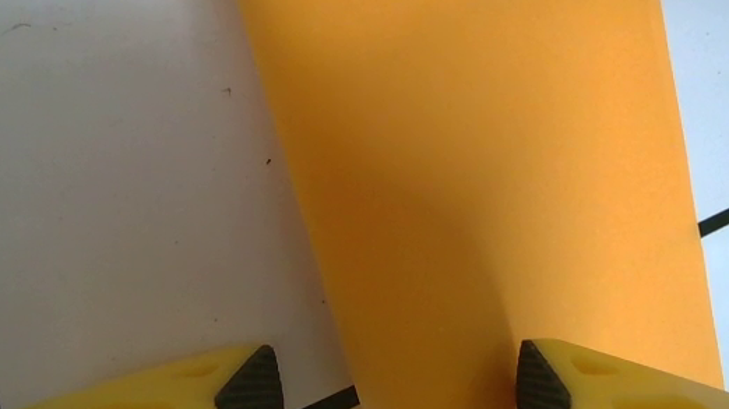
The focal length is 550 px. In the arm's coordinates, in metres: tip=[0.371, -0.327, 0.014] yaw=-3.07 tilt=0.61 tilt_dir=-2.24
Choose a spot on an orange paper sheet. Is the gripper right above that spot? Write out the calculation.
Orange paper sheet: pixel (451, 9)
Spot straight below the gripper: (384, 355)
Offset right in the picture ≈ 0.012 m
Offset up in the picture ≈ 0.061 m
Picture right, in the arm's axes = (cos(yaw), sin(yaw)) = (cos(-3.07), sin(-3.07)) = (-0.997, -0.072)
Picture up, in the arm's axes = (-sin(yaw), cos(yaw)) = (0.072, -0.997)
Move = offset right · picture right + offset up · picture up = 0.012 · (-0.997, -0.072) + 0.061 · (0.072, -0.997) = (-0.008, -0.062) m
Target = tip + move = (0.371, -0.327) + (-0.008, -0.062) = (0.363, -0.389) m
Distance to move = √((-0.008)² + (-0.062)²) = 0.063 m
Lined up (within 0.02 m)? 0.063 ≥ 0.02, so no
